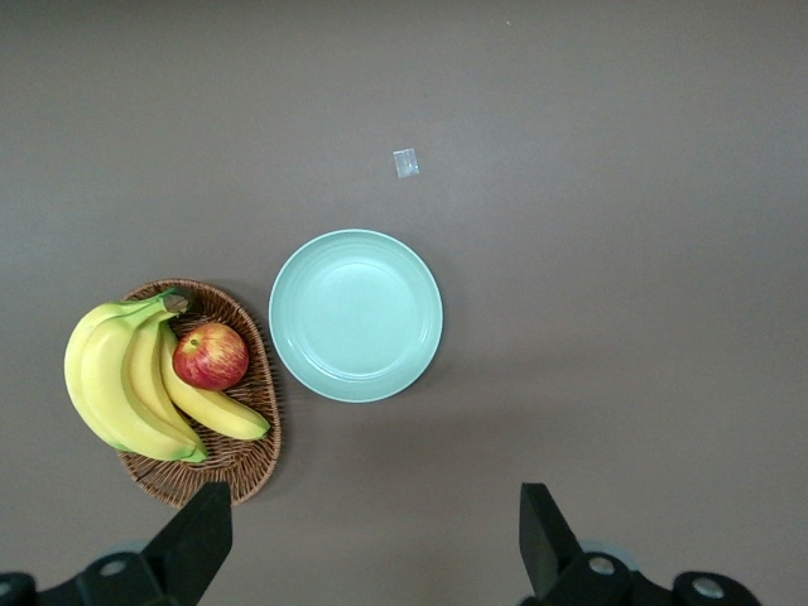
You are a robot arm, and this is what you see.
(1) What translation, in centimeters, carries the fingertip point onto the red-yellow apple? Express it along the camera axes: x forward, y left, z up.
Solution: (35.3, 19.8, 1.1)
